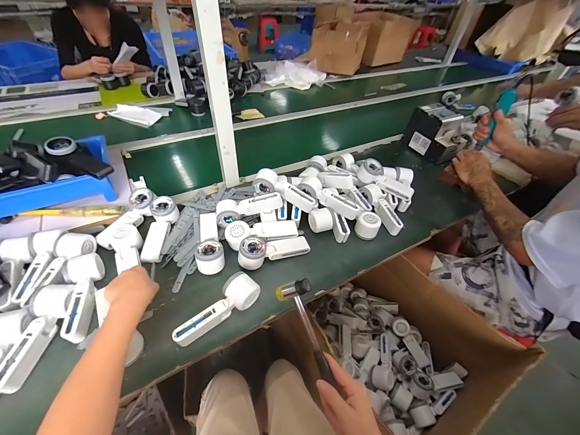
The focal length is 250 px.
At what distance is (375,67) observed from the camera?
1.790 metres

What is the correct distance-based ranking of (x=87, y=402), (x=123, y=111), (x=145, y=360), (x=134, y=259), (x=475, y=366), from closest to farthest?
(x=87, y=402) < (x=145, y=360) < (x=134, y=259) < (x=475, y=366) < (x=123, y=111)

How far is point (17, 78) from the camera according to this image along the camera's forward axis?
1621mm

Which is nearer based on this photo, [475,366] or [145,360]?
[145,360]

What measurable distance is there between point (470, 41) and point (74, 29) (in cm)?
254.2

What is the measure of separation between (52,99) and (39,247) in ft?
3.052

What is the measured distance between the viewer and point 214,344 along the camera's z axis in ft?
1.539

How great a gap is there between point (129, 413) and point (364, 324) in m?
0.929

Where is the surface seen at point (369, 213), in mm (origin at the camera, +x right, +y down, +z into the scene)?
(206, -11, 659)

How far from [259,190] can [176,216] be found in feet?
0.726

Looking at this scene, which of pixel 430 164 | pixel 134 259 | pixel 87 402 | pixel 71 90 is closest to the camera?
pixel 87 402

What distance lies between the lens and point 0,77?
5.369ft

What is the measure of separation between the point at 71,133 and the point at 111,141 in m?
0.129

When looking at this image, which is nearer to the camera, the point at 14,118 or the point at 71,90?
the point at 14,118

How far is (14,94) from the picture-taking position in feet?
3.741

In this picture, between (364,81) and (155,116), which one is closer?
(155,116)

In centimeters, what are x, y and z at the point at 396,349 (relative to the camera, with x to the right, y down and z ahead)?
(37.4, 46.2, 88.9)

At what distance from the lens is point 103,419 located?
302 millimetres

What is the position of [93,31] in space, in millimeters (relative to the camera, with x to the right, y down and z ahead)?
(-984, -932, 1273)

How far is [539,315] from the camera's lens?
72.9 centimetres

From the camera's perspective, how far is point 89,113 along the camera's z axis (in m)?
1.035

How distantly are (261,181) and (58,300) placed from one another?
463 millimetres

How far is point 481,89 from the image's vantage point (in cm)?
216.4
